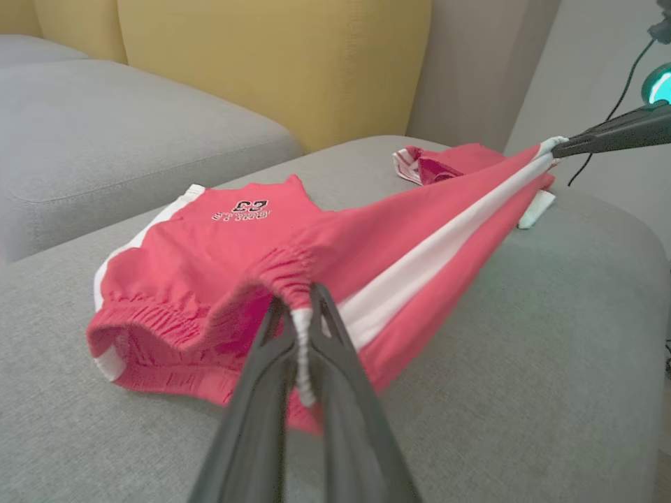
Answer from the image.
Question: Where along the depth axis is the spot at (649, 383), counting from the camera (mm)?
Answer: 273 millimeters, roughly.

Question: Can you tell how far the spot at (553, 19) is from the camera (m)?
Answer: I'd say 0.892 meters.

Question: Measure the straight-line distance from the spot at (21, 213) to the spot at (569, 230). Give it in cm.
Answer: Estimated: 72.7 centimeters.

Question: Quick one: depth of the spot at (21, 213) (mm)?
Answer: Roughly 440 millimeters.

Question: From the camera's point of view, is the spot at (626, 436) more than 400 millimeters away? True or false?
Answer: false

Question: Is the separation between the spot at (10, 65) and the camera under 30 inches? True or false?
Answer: false

